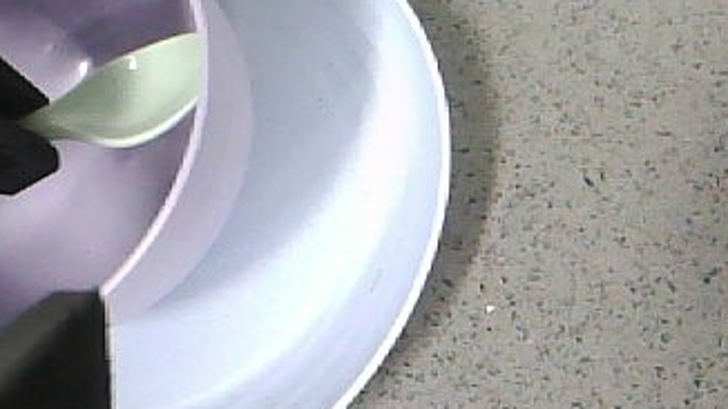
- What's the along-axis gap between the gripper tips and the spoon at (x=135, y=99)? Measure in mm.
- 223mm
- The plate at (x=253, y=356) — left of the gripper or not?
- yes
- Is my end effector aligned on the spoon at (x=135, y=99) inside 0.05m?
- no
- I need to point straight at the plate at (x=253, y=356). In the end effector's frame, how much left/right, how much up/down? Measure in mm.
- left by 59mm, down by 129mm
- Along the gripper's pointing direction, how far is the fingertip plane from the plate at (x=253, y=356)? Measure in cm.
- 19.4cm
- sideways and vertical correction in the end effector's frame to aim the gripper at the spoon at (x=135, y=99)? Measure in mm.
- left by 95mm, down by 54mm
